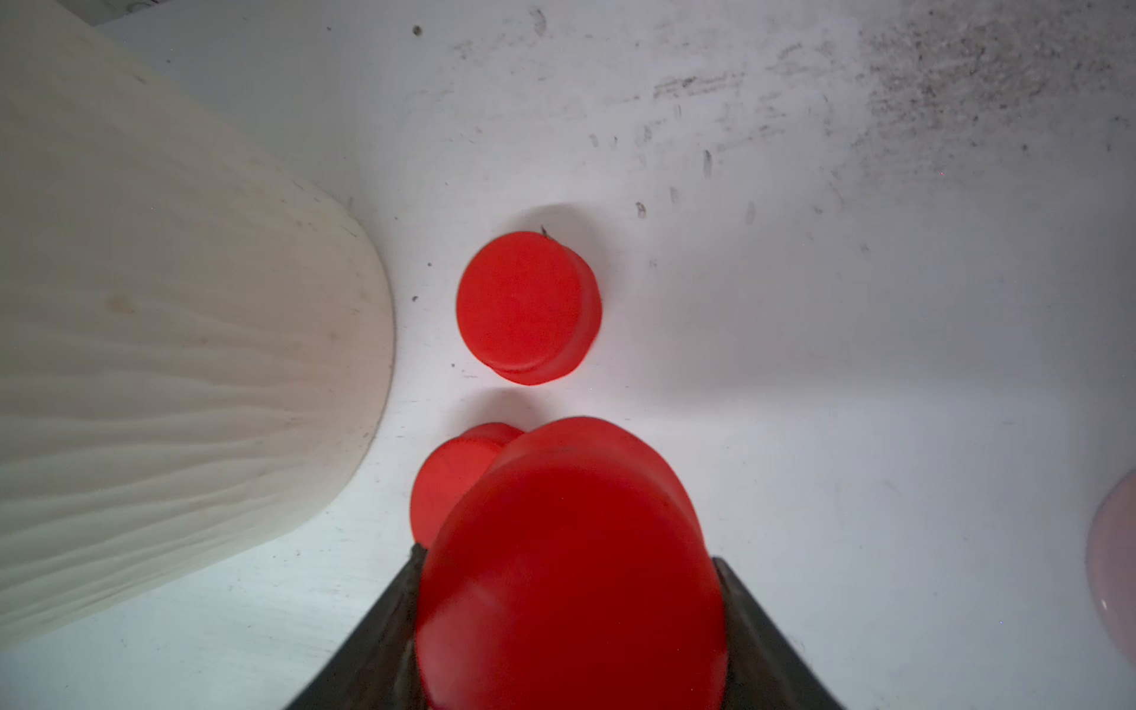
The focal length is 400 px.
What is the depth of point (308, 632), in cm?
22.8
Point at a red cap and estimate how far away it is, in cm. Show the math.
Location: (530, 309)
Edges: (465, 271), (590, 344)
Size in pixels = √((590 - 465)² + (344 - 271)²) = 145 px
True size ≈ 6.9 cm
Distance = focal length × true size / size in pixels = 400 × 6.9 / 145 = 19.0 cm
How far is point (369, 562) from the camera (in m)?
0.223
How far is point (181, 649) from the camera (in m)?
0.249
